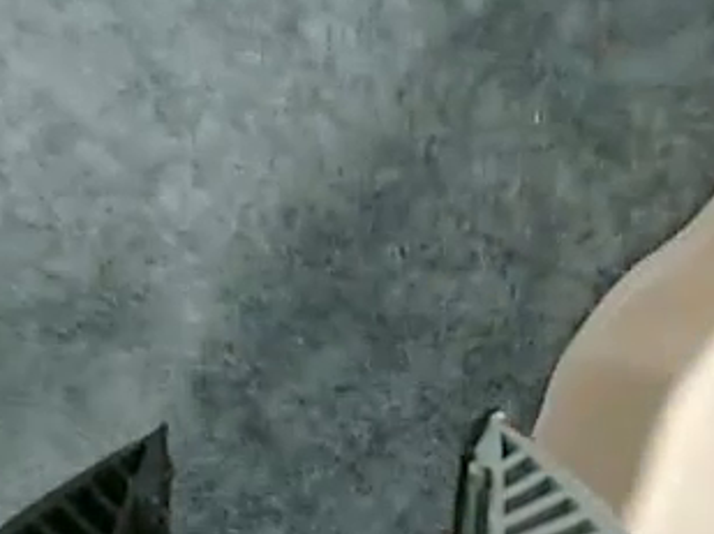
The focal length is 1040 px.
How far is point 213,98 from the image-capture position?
0.201m

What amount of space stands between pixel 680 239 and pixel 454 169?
0.041 meters

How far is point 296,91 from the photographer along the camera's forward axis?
0.657ft

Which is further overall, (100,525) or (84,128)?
(84,128)

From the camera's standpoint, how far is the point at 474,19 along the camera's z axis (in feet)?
0.655

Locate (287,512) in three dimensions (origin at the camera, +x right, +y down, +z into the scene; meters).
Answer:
(-0.013, 0.046, 0.196)

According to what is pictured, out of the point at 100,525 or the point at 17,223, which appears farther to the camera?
the point at 17,223

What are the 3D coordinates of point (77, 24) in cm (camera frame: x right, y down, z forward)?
(-5.5, -4.8, 20.3)

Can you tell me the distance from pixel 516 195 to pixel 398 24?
0.039 metres

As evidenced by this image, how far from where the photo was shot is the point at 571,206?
19.7 centimetres

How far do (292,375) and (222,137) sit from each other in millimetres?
48

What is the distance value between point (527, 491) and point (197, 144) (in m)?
0.109

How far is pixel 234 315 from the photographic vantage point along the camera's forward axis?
7.81 inches

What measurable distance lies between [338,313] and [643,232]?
5.6cm

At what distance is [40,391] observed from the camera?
0.654 feet

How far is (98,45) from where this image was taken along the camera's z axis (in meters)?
0.203

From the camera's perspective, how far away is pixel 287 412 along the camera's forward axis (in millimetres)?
197

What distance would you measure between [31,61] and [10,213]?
3.1cm

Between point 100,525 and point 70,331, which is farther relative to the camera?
point 70,331

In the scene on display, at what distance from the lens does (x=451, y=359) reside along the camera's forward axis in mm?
196

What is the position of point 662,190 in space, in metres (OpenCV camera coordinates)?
(0.054, -0.013, 0.196)
